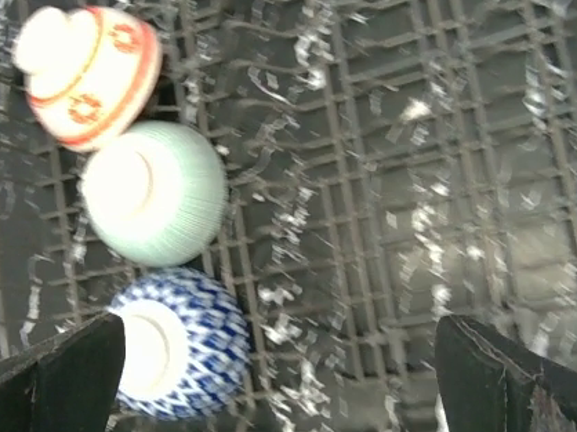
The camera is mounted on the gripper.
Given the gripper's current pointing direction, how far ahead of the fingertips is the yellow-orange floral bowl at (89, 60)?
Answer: The yellow-orange floral bowl at (89, 60): 25.7 cm.
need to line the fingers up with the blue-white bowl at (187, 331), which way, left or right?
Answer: I'm going with left.
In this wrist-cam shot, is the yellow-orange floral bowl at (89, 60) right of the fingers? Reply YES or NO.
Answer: NO.
